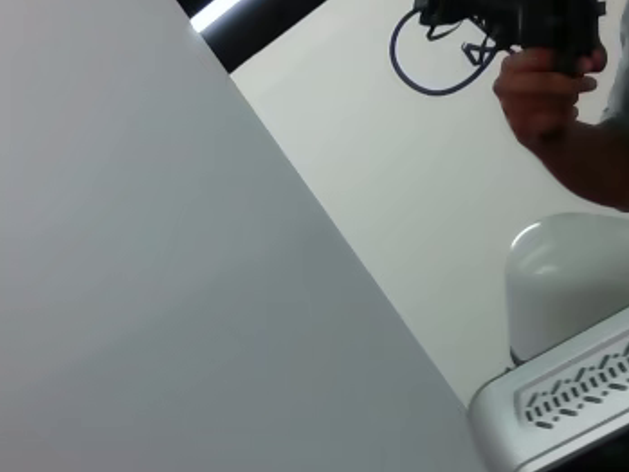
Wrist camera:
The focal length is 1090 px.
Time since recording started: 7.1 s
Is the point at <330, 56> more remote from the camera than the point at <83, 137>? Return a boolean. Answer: true
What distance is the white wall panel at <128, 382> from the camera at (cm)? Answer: 87.1 centimeters
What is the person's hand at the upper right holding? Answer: A black device with a cable
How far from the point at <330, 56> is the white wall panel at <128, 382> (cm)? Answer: 173.8 centimeters
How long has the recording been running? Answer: 7.1 seconds
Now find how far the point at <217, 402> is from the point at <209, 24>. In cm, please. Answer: 259.9 centimeters
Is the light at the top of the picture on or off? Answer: The light at the top appears to be on.
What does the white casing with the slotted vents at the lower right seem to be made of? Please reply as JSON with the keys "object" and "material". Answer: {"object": "white vented casing", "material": "plastic"}
